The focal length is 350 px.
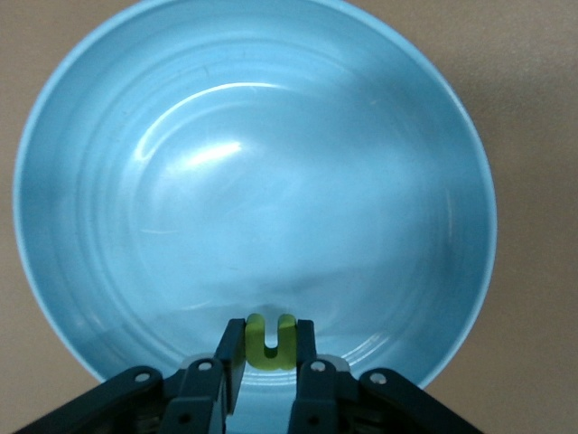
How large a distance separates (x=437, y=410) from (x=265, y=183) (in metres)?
0.107

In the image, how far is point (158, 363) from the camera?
180 mm

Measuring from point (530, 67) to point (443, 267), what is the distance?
0.293 ft

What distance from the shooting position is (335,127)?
5.89 inches

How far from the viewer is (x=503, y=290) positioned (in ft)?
0.553

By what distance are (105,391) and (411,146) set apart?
0.139m

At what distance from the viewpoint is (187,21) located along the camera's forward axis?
129mm

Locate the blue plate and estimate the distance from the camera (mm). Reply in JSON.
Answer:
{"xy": [180, 180], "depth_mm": 161}

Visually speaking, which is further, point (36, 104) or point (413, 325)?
point (413, 325)

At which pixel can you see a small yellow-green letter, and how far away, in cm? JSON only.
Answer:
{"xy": [271, 350], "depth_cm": 15.6}

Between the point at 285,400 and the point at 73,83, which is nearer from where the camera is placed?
the point at 73,83

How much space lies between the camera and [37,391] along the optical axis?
0.680ft

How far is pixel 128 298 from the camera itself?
17.6 cm

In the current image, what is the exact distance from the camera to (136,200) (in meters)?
0.165

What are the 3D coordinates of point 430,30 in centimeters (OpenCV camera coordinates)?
(5.6, -7.7, 14.1)

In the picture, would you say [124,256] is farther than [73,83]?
Yes

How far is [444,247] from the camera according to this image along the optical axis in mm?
151

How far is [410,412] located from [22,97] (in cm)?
20.2

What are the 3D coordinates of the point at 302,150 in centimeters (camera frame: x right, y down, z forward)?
(0.4, -3.1, 15.4)
